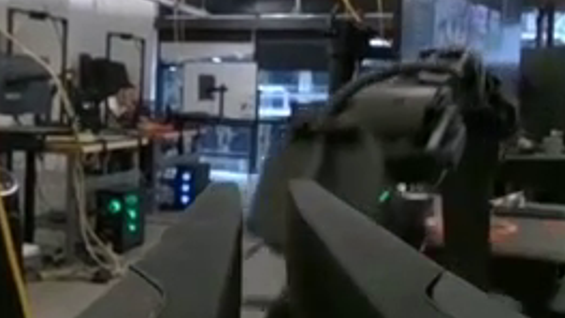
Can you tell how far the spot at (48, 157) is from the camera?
approximately 5.03 m
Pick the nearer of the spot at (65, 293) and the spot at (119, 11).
the spot at (65, 293)
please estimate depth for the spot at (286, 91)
approximately 5.61 m
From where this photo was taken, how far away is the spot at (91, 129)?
approximately 5.08 m
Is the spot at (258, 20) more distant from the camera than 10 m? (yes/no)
no
